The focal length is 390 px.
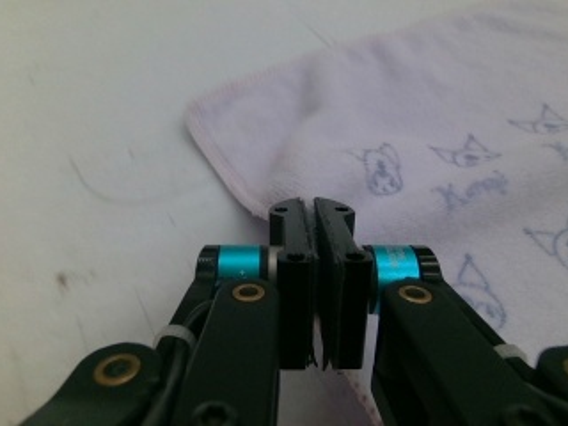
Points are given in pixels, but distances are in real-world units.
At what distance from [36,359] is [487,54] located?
26.2 centimetres

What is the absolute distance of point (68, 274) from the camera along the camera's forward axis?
0.130 meters

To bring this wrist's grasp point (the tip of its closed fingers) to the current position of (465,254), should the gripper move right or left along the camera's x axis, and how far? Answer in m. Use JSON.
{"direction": "right", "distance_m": 0.064}

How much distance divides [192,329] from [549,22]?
0.298m

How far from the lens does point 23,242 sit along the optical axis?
0.135m

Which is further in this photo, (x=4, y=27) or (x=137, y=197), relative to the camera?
(x=4, y=27)

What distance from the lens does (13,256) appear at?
132 mm

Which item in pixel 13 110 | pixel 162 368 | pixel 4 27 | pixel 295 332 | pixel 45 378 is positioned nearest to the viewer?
pixel 162 368

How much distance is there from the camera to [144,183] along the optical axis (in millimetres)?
154

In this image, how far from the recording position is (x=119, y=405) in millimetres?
48

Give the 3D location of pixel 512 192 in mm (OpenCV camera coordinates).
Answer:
(97, -9, 167)

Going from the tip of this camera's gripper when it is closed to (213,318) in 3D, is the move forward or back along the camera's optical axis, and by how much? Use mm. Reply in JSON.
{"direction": "back", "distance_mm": 51}

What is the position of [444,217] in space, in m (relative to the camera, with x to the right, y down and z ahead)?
(0.062, 0.002, 0.152)

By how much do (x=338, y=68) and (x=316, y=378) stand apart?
0.158m

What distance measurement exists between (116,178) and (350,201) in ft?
0.311

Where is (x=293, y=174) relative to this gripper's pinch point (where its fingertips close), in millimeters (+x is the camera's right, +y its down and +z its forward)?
(-2, -23, 43)

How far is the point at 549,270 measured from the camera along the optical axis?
0.488 feet

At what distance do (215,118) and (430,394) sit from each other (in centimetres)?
15.1

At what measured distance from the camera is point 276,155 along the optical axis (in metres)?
0.168

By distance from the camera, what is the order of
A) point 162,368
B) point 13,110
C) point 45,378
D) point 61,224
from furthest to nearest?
point 13,110, point 61,224, point 45,378, point 162,368

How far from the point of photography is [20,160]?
0.508 feet

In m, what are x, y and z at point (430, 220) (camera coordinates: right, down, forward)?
(0.056, 0.003, 0.149)

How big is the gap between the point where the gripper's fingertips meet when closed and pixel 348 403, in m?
0.051

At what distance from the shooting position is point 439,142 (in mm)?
182

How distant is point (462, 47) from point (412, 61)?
3.7 cm

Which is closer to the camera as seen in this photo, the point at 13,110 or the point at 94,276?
the point at 94,276

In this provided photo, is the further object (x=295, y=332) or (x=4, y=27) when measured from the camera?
(x=4, y=27)
